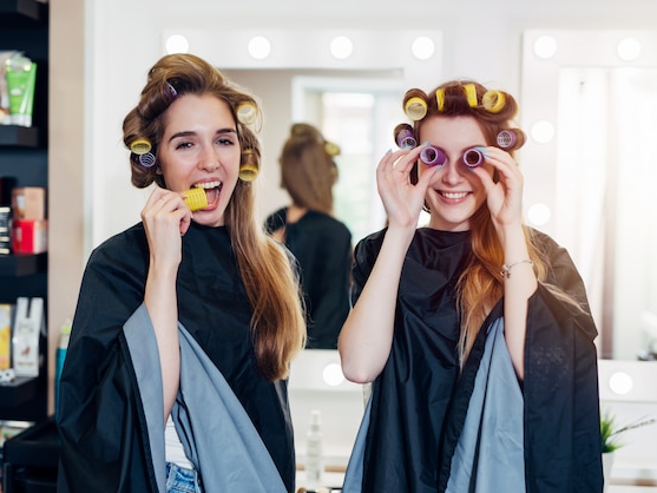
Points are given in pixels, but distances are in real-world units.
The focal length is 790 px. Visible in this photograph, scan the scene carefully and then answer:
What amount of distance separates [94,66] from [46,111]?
0.24 meters

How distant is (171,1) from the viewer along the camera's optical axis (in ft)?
7.05

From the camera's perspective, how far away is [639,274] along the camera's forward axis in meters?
2.06

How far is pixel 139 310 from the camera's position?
4.51 ft

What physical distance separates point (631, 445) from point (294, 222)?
1.09 metres

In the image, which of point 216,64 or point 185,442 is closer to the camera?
point 185,442

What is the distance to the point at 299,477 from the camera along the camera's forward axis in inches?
80.7

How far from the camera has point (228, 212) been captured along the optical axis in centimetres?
161

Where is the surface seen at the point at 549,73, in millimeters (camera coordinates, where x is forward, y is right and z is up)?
(2052, 575, 450)

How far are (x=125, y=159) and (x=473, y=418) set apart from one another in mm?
1263

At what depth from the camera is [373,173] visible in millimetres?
2110

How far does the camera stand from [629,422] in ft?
6.92

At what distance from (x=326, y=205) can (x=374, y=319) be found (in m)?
0.79

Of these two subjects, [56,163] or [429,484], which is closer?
[429,484]

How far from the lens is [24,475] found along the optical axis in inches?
77.2

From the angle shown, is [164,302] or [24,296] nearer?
[164,302]

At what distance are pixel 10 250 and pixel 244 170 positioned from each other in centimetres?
93

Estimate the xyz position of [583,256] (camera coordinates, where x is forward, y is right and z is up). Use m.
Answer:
(2.08, 0.67, -0.03)

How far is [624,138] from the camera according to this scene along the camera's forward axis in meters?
2.05

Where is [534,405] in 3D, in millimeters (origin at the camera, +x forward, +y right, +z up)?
(1311, 344, -264)

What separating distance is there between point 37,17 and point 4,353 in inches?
36.6
